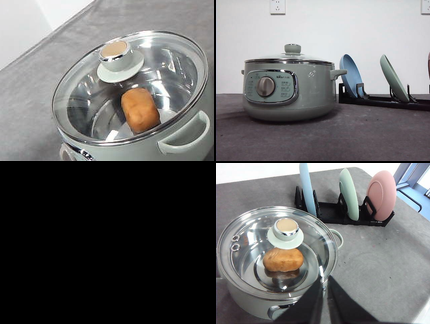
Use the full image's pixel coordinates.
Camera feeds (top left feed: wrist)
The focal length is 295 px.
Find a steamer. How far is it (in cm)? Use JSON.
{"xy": [141, 144], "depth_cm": 36.4}
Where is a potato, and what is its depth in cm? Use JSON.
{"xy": [140, 110], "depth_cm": 45.1}
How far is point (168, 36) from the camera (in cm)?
48.5
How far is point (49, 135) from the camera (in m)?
0.620
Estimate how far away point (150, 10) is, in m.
0.856
